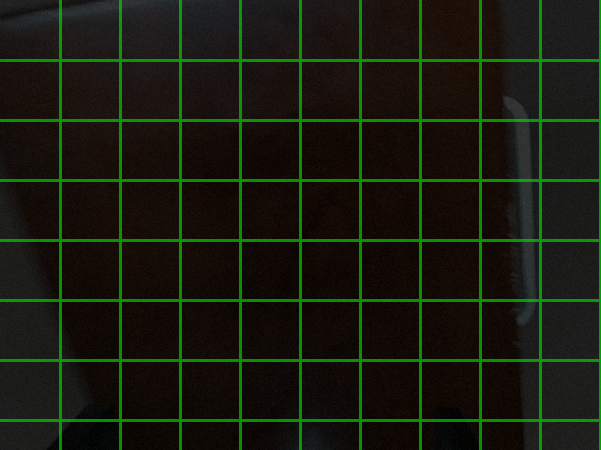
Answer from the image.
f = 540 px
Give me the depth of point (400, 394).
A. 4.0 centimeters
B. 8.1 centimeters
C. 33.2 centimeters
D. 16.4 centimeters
C. 33.2 centimeters
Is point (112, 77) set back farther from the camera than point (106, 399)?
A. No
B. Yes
A. No
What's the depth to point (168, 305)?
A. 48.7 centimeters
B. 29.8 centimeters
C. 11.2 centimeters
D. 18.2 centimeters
B. 29.8 centimeters
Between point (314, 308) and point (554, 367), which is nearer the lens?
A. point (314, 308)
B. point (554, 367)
A. point (314, 308)
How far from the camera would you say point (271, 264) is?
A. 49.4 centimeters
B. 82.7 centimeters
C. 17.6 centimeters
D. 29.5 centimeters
D. 29.5 centimeters
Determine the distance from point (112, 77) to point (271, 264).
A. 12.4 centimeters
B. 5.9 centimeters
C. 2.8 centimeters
A. 12.4 centimeters
